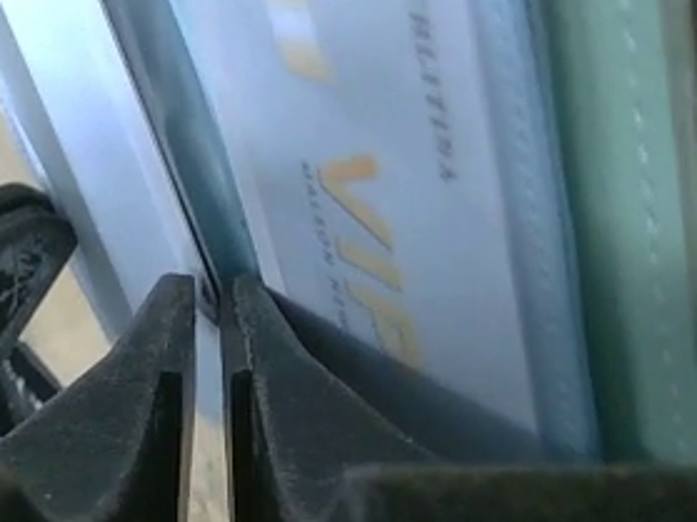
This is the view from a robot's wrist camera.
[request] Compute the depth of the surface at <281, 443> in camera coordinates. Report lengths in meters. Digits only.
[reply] 0.084
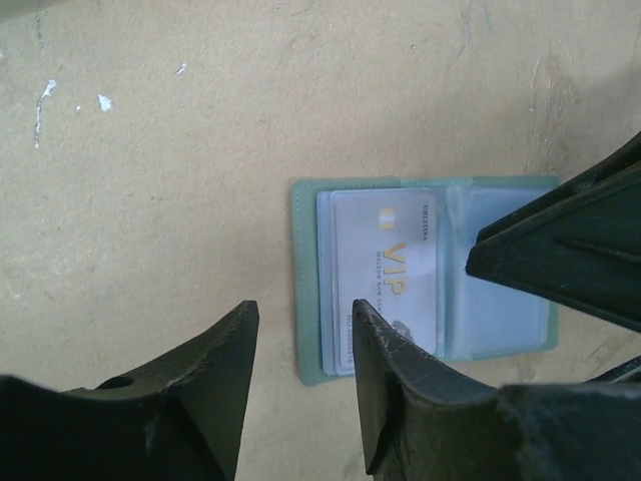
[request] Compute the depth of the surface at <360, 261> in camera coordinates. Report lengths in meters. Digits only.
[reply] 0.201
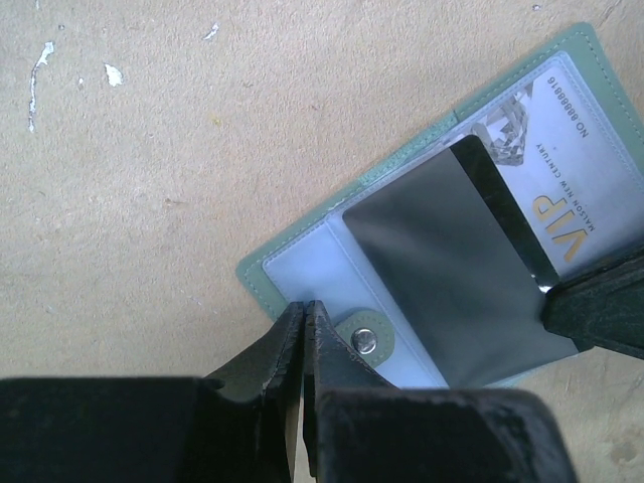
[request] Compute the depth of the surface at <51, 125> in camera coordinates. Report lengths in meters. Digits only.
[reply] 0.133
